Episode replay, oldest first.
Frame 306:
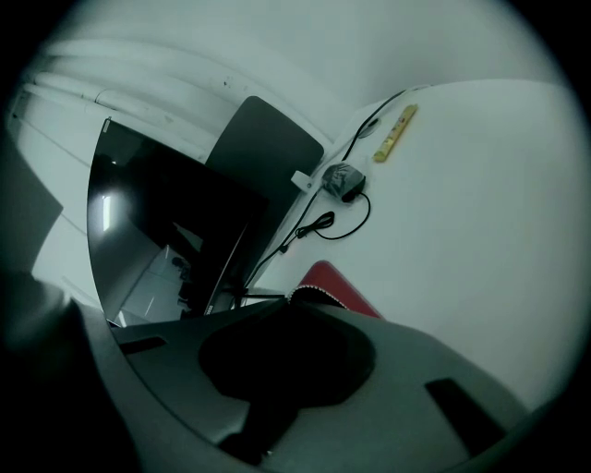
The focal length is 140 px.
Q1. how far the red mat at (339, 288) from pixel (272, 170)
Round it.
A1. approximately 30 centimetres

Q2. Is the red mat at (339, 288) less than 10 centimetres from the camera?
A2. no

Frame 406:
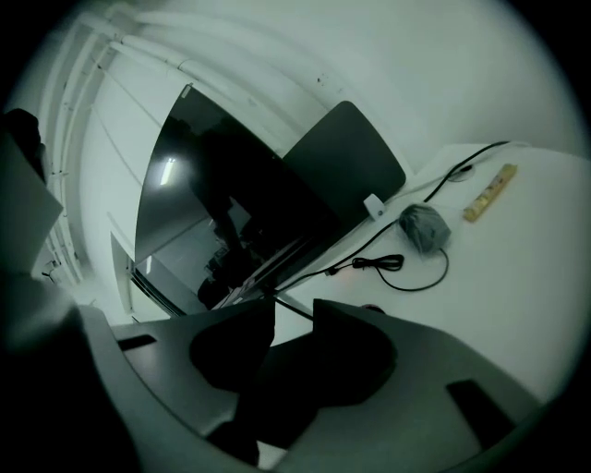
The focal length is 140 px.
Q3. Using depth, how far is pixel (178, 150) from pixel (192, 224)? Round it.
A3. approximately 14 centimetres

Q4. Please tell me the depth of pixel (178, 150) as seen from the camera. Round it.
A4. approximately 19 centimetres

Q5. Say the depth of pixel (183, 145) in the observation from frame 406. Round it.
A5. approximately 18 centimetres

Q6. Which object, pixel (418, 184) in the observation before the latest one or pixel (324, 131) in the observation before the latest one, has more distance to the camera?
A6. pixel (324, 131) in the observation before the latest one

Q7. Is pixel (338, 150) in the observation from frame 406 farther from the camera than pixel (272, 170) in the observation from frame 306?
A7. no

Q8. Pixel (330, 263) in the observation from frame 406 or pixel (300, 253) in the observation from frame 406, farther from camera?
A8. pixel (330, 263) in the observation from frame 406

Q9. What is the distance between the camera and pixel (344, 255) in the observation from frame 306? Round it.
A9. approximately 19 centimetres

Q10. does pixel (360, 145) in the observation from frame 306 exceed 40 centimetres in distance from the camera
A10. no

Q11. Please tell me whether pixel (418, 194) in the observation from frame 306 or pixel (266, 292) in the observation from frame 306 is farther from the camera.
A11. pixel (266, 292) in the observation from frame 306

